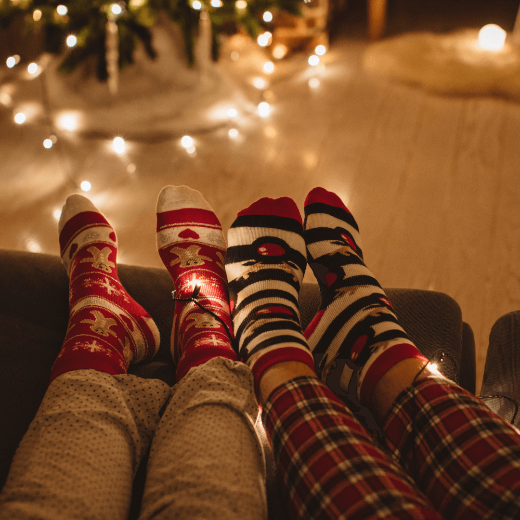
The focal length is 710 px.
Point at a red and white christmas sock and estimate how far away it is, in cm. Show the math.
Location: (349, 298)
Endpoints: (316, 188), (368, 403)
Size in the image = sqrt((368 - 316)^2 + (403 - 188)^2) = 221 px
True size ≈ 28.0 cm
Distance from the camera = focal length * true size / size in the image = 710 * 28.0 / 221 = 90.0 cm
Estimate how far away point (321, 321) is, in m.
0.893
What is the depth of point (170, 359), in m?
0.899
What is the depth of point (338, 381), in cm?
86.3
